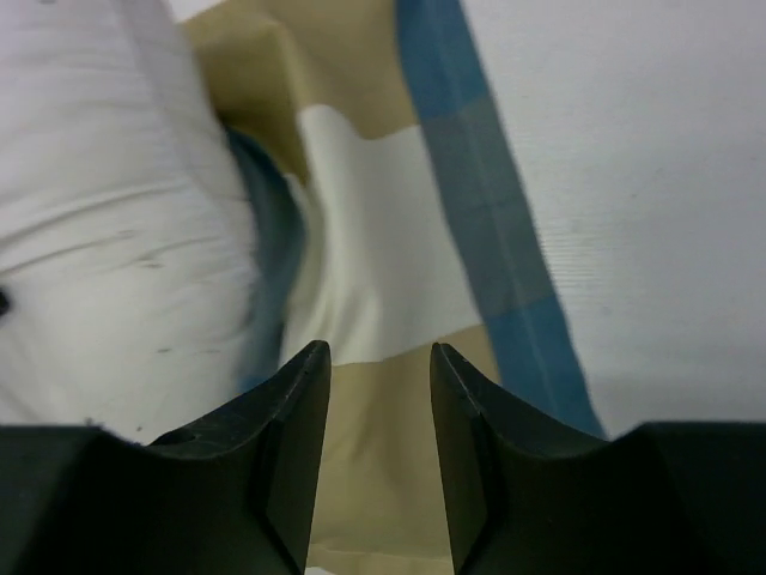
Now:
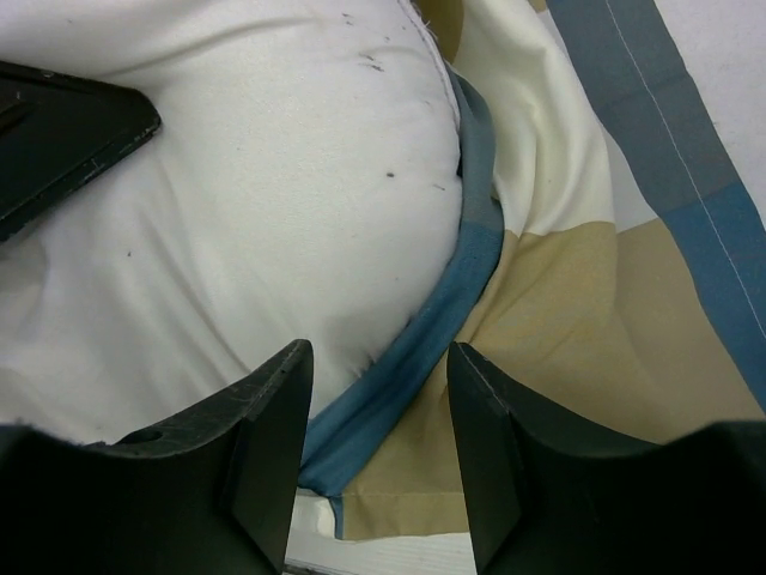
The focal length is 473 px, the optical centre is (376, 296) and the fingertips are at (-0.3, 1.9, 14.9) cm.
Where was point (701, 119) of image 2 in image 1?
[531, 238]
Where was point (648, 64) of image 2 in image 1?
[493, 183]
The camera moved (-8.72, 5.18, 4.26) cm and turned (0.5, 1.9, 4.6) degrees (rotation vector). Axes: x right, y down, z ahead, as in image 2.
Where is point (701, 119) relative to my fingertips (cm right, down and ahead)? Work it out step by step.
Same point in image 1: (531, 238)
Lens distortion: small
Without the rotation = (531, 238) rotated by (-0.5, -1.9, -4.6) degrees = (509, 231)
Parallax in x = 509 - 701 = -192 px
Pixels from centre = 509 - 376 = 133 px
Depth = (focal length × move right - pixels from centre × move ahead) / parallax = (473 × (-8.72) - 133 × 4.26) / (-192) = (-4124.56 - 566.58) / (-192) = -4691.14 / (-192) = 24.4 cm
Right of the camera ≈ 17.2 cm
Down from the camera ≈ -9.4 cm
From the fingertips = (right, down, depth) - fingertips = (17.2, -9.4, 24.4) - (-0.3, 1.9, 14.9) = (17.5, -11.3, 9.5) cm
Would the fingertips close on that exact spot? no
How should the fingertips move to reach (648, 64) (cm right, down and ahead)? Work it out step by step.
Same point in image 1: (493, 183)
Lens distortion: small
Without the rotation = (493, 183) rotated by (-0.5, -1.9, -4.6) degrees = (467, 180)
Parallax in x = 467 - 648 = -181 px
Pixels from centre = 467 - 376 = 91 px
Depth = (focal length × move right - pixels from centre × move ahead) / parallax = (473 × (-8.72) - 91 × 4.26) / (-181) = (-4124.56 - 387.66) / (-181) = -4512.22 / (-181) = 24.9 cm
Right of the camera ≈ 14.7 cm
Down from the camera ≈ -12.6 cm
From the fingertips = (right, down, depth) - fingertips = (14.7, -12.6, 24.9) - (-0.3, 1.9, 14.9) = (15.0, -14.5, 10.0) cm
Would the fingertips close on that exact spot? no
